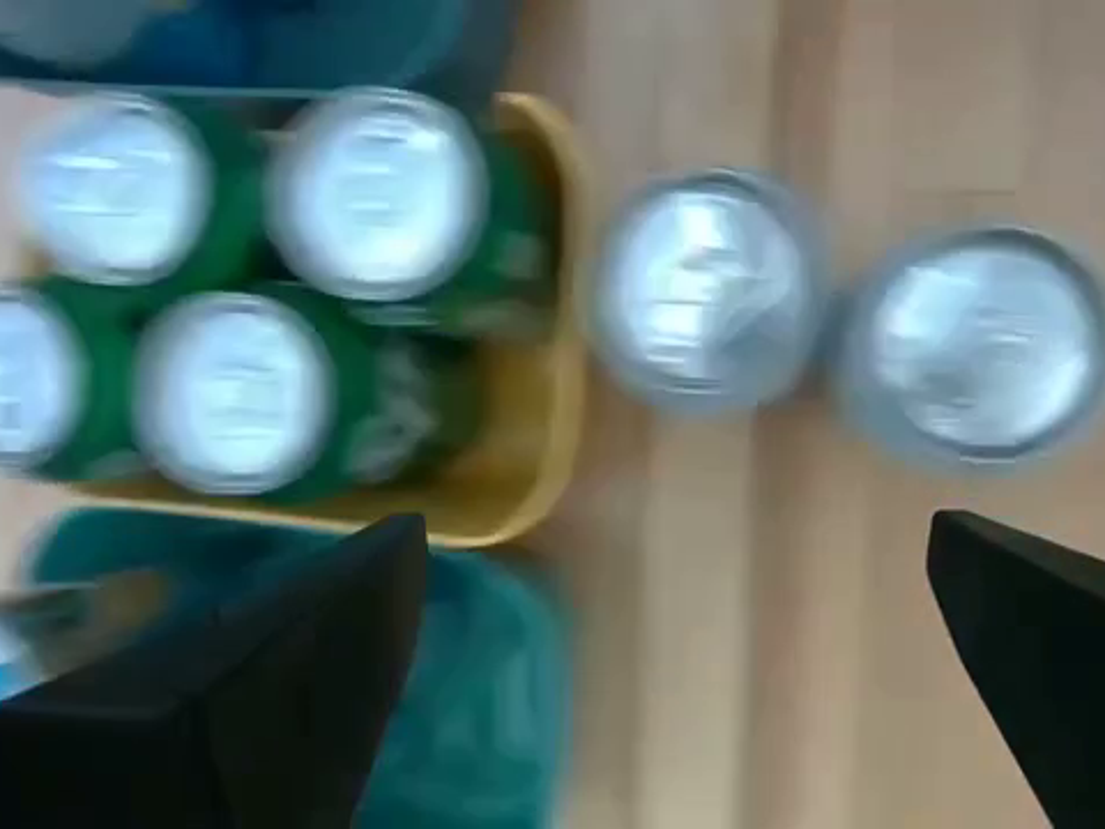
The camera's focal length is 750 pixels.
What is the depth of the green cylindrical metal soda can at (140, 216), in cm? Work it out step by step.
Physical span ≈ 6.0 cm
Opposite edges: (140, 97), (140, 309)
Apparent span = 309 - 97 = 212 px
Depth = focal length · physical span / apparent span = 750 · 6.0 / 212 = 21.2 cm
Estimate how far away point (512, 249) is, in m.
0.211
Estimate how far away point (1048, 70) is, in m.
0.286
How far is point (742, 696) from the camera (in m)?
0.310
